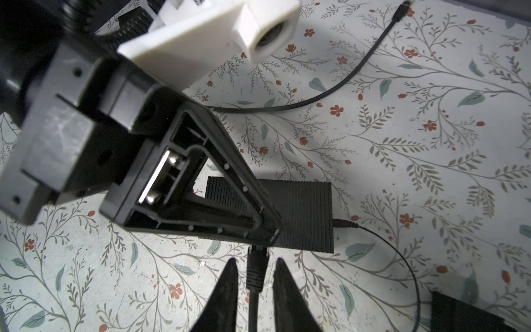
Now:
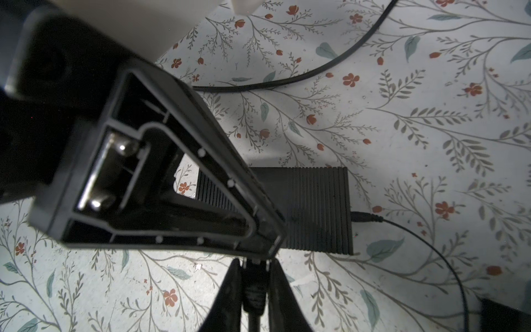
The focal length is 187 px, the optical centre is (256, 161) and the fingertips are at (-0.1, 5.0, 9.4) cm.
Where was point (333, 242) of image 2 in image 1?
[318, 242]
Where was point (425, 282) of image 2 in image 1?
[390, 278]
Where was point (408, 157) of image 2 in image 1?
[379, 176]
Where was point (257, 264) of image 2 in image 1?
[260, 250]
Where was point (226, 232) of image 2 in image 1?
[239, 225]
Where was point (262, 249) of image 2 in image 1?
[265, 238]
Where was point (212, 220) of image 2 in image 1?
[227, 216]
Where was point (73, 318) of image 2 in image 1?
[81, 310]
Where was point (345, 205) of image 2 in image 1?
[329, 213]
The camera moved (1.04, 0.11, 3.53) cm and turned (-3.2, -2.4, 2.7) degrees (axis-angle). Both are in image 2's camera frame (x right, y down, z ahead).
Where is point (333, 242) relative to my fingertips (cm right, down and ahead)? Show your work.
Match in image 1: (318, 242)
Lens distortion: small
Corrected for the turn = (318, 242) rotated by (3.2, 2.4, -2.7) degrees = (329, 228)
Disparity in y = 228 - 242 = -14 px
Pixels from centre = 228 - 161 = 67 px
Depth = (focal length × move down - pixels from centre × move ahead) / disparity = (187 × 0.11 - 67 × 3.53) / (-14) = (20.57 - 236.51) / (-14) = -215.94 / (-14) = 15.4 cm
Right of the camera ≈ 6.4 cm
Down from the camera ≈ 6.2 cm
From the fingertips = (right, down, depth) - fingertips = (6.4, 6.2, 15.4) - (-0.1, 5.0, 9.4) = (6.5, 1.2, 6.0) cm
Is that point where the fingertips would close? no
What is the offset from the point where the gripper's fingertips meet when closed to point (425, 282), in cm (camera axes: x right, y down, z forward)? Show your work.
Match in image 1: (390, 278)
Lens distortion: small
Corrected for the turn = (390, 278) rotated by (3.2, 2.4, -2.7) degrees = (403, 261)
Disparity in x = 403 - 425 = -22 px
Pixels from centre = 403 - 256 = 147 px
Depth = (focal length × move right - pixels from centre × move ahead) / disparity = (187 × 1.04 - 147 × 3.53) / (-22) = (194.48 - 518.91) / (-22) = -324.43 / (-22) = 14.7 cm
Right of the camera ≈ 13.4 cm
Down from the camera ≈ 8.9 cm
From the fingertips = (right, down, depth) - fingertips = (13.4, 8.9, 14.7) - (-0.1, 5.0, 9.4) = (13.5, 3.9, 5.3) cm
Is that point where the fingertips would close? no
